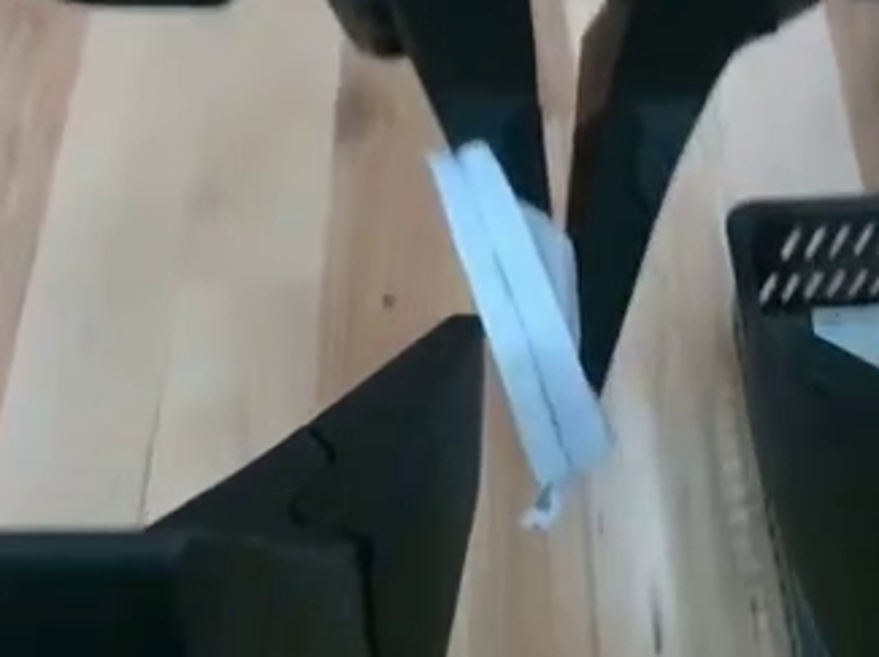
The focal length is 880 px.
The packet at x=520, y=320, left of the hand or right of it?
left
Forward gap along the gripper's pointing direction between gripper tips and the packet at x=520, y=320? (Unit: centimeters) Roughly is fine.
2 centimeters
